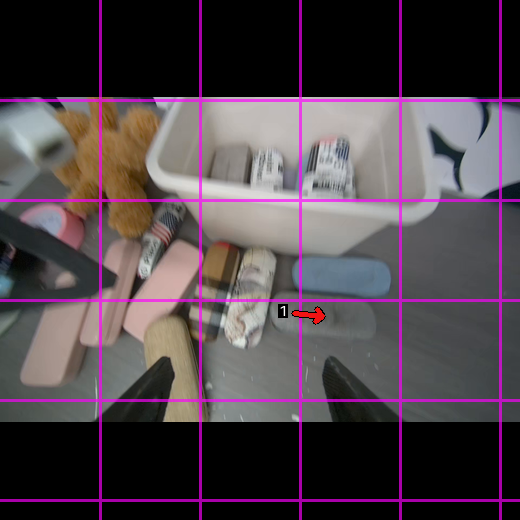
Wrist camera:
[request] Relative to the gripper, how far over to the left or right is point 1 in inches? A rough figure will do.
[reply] I'd say 4 inches right.
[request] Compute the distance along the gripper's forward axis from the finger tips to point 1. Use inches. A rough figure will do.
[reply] I'd say 6 inches.
